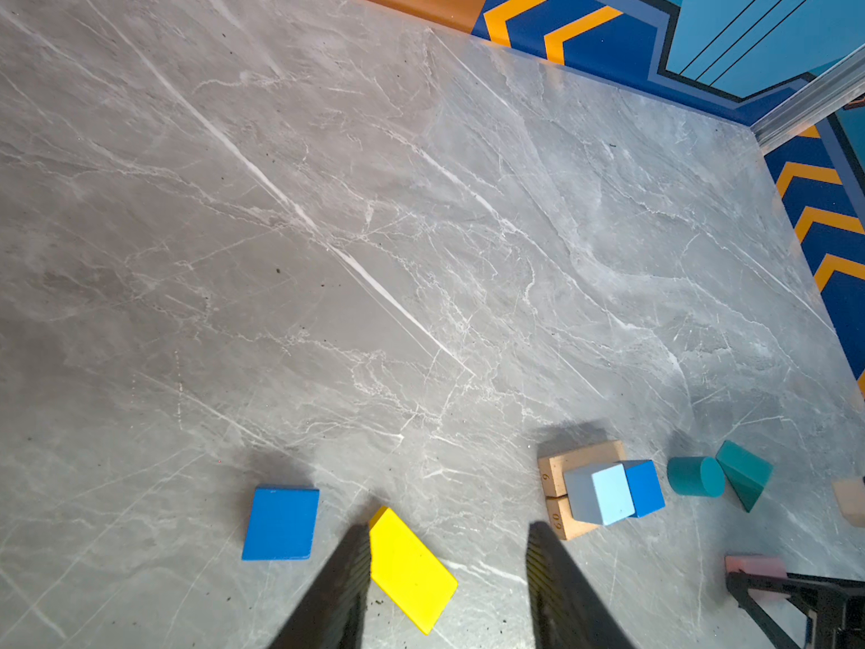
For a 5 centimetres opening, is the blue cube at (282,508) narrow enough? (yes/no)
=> Yes
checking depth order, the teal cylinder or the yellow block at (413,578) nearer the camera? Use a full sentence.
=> In the depth comparison of the teal cylinder and the yellow block at (413,578), the closer one is the yellow block.
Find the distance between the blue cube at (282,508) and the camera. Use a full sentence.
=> Looking through the camera, the blue cube at (282,508) is about 18.3 centimetres away.
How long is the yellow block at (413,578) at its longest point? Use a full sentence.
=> The span of the yellow block at (413,578) along its longest direction is 6.0 centimetres.
